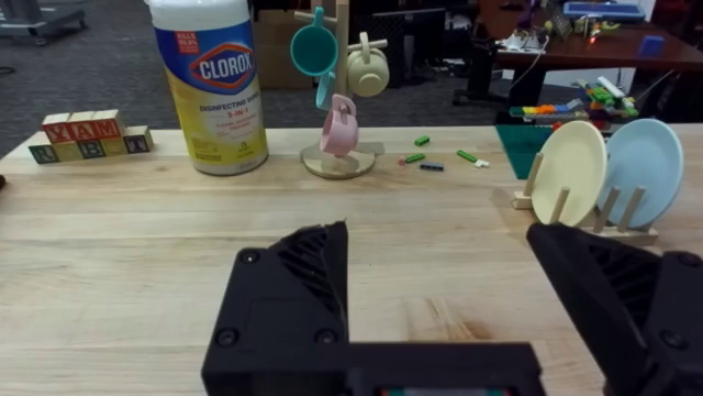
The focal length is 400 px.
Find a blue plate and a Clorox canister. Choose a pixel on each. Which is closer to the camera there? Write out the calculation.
Blue plate: at (645, 169), depth ≈ 40.9 cm
Clorox canister: at (211, 81), depth ≈ 46.7 cm
Compare the depths: 40.9 < 46.7
Closer: blue plate
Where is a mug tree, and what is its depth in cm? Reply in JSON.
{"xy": [343, 55], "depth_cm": 48.8}
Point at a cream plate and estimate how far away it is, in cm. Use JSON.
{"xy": [568, 173], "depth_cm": 41.9}
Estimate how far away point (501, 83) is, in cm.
308.9
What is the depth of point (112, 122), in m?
0.566
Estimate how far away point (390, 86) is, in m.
3.091
